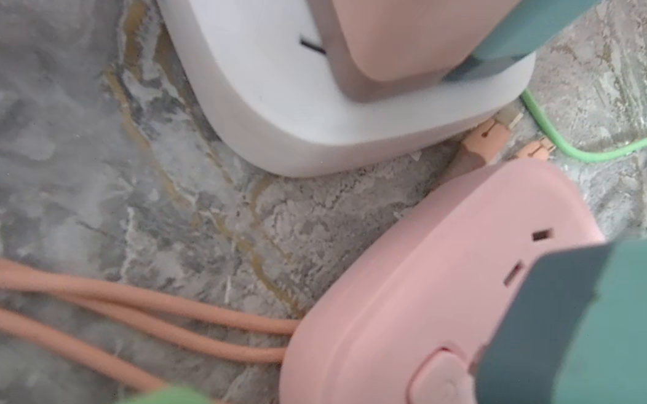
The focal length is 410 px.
The distance from the camera to point (489, 304) is 9.0 cm.
Point (206, 123) sits 11.5 cm from the camera.
Comparing how far point (427, 331) and point (58, 45) are from the camera, the farther is point (58, 45).
The photo places point (265, 135) at a depth of 9.4 cm.
Measured in 3D, the distance from point (489, 304) to point (58, 45) is 11.1 cm.
Depth comparison of point (563, 16) and point (75, 7): the farther is point (75, 7).
